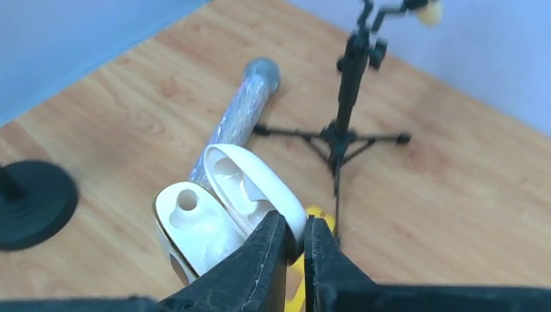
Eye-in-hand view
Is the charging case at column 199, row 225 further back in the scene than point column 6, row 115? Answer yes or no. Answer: no
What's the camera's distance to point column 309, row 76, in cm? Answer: 62.8 cm
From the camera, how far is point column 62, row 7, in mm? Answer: 616 mm
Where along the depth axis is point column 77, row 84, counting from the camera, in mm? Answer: 612 mm
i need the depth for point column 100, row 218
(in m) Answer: 0.484 m
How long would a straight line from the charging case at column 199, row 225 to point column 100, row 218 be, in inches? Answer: 14.8 in
